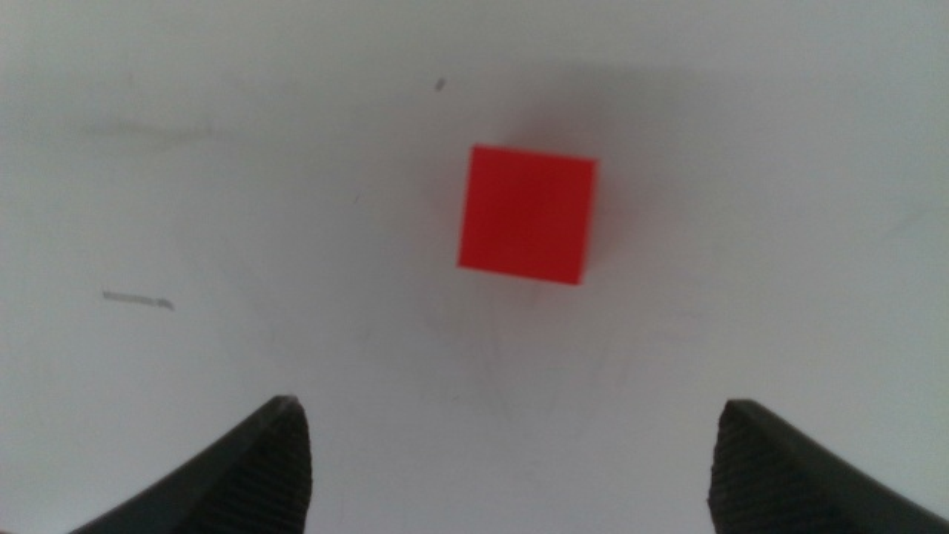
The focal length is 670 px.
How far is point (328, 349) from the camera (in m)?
0.322
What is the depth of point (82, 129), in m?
0.335
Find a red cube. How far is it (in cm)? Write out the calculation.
Position in the image: (530, 211)
Edges: (464, 204), (590, 223)
Apparent size = sqrt((590 - 464)**2 + (223 - 204)**2) = 127 px
Actual size ~ 4.7 cm
Depth = focal length * actual size / apparent size = 670 * 4.7 / 127 = 24.8 cm
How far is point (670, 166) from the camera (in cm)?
29.3
